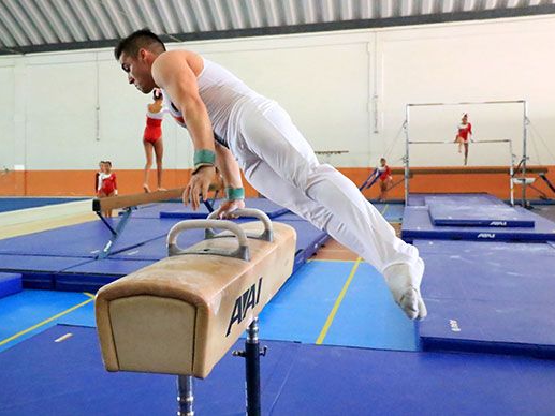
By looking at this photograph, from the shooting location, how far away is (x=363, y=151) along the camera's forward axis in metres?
12.0

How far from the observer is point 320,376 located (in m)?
2.22

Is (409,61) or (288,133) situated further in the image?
(409,61)

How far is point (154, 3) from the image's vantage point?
11.8 meters

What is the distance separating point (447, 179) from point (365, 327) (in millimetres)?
9285

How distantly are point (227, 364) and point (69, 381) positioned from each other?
2.29 feet

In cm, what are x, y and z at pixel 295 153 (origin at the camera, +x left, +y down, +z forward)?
(-7, -20, 186)

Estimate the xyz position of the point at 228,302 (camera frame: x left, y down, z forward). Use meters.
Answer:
(0.12, 0.24, 1.28)

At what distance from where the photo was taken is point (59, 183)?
46.0 feet

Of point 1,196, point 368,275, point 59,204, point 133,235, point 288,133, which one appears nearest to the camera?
point 288,133

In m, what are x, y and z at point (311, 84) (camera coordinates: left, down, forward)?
(-0.83, -2.98, 12.19)

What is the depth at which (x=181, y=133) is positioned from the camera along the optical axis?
1302 cm

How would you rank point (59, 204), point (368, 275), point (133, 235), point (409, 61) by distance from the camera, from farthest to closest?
1. point (409, 61)
2. point (59, 204)
3. point (133, 235)
4. point (368, 275)

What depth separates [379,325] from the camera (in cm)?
321

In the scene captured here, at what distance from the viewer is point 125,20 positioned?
12310 mm

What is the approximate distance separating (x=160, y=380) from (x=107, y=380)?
231mm

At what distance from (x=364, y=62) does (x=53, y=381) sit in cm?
1088

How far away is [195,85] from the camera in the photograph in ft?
6.26

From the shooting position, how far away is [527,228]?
5.40m

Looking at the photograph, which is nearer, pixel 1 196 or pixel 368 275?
pixel 368 275

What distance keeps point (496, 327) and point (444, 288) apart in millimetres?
717

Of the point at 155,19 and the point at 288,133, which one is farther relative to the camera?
the point at 155,19

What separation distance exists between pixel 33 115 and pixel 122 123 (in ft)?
9.09
